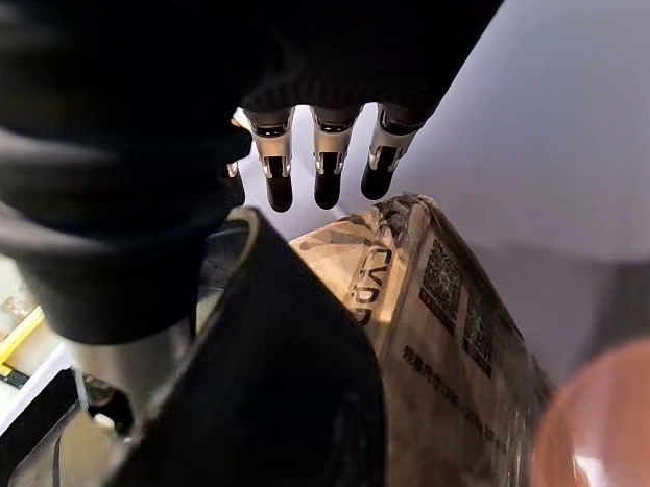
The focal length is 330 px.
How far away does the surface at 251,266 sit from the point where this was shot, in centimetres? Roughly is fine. about 7 centimetres
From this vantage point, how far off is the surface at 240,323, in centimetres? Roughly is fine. about 6 centimetres
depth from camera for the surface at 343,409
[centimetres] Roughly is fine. about 6 centimetres
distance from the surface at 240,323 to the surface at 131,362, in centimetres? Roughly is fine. about 2 centimetres
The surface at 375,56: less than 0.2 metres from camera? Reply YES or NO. YES
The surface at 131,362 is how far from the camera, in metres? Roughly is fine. about 0.06 metres
